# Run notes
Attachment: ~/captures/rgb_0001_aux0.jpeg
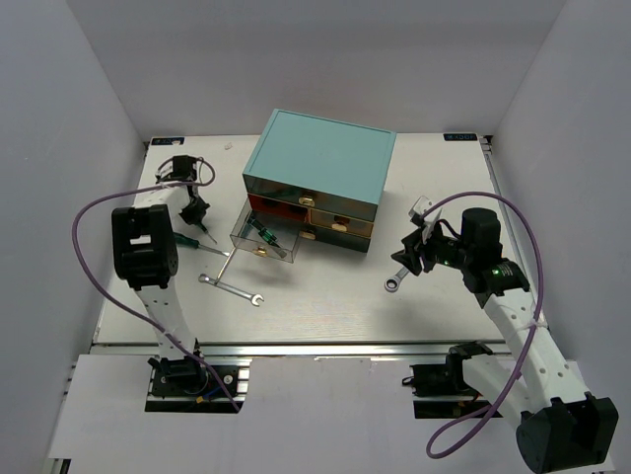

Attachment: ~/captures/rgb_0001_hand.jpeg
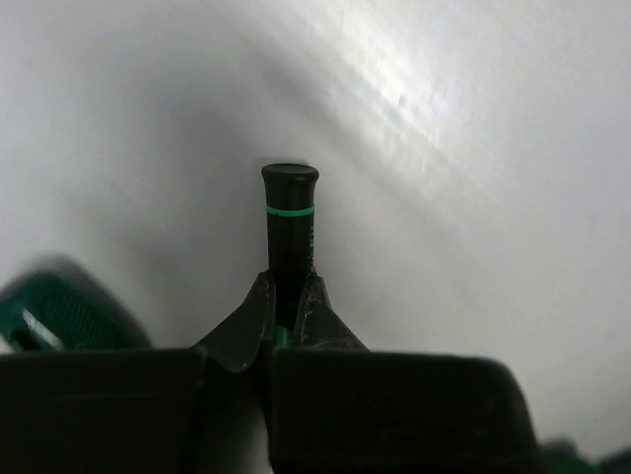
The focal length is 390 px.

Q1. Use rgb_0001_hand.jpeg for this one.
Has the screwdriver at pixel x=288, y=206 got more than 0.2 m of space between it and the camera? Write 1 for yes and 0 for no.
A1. 0

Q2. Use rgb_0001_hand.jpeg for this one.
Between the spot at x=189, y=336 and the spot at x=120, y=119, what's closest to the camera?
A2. The spot at x=120, y=119 is the nearer one.

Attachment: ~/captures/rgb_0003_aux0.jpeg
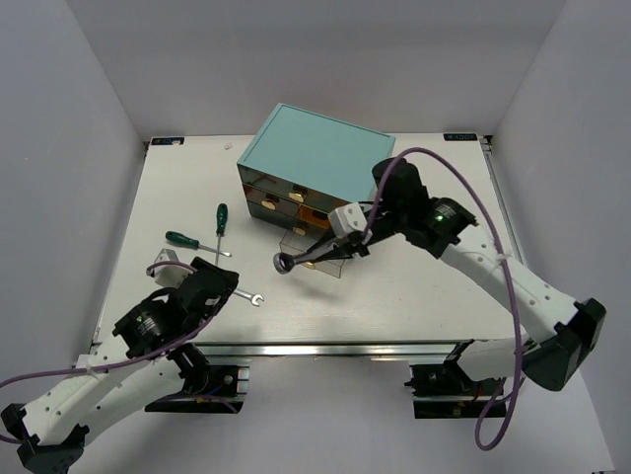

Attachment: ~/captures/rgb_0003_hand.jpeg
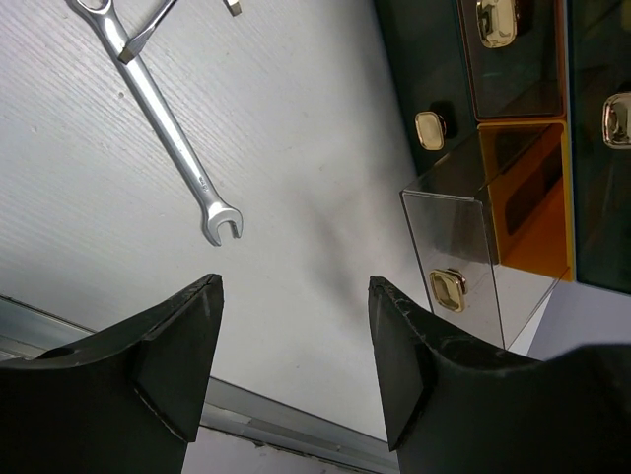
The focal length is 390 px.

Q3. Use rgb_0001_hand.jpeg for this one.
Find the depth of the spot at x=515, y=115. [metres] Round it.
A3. Depth: 0.13 m.

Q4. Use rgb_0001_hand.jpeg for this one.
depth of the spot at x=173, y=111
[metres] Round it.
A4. It's about 0.13 m away.

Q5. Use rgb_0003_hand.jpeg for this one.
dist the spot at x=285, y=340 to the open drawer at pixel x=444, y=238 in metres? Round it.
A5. I get 0.17 m.

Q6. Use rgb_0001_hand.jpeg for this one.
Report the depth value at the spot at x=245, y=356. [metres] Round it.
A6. Depth: 0.07 m.

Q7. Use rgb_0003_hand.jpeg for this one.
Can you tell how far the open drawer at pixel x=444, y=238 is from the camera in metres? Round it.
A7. Around 0.29 m.

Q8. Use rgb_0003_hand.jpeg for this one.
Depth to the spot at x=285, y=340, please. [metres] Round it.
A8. It's about 0.36 m away.

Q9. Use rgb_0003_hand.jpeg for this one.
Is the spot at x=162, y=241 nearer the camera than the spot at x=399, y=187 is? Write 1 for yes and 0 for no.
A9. 1

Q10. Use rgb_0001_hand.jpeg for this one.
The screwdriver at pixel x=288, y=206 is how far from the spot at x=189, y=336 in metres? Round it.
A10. Straight line: 0.07 m.

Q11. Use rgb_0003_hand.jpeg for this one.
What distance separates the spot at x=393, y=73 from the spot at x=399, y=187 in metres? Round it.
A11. Best guess: 0.12 m.

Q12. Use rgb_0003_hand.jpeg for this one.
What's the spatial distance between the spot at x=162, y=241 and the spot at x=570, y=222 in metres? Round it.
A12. They're about 0.34 m apart.

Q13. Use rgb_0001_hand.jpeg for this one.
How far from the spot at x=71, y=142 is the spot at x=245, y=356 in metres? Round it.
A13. About 0.10 m, straight-line.

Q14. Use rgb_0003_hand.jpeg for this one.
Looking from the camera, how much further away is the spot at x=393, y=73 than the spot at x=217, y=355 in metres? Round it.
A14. 0.06 m farther.

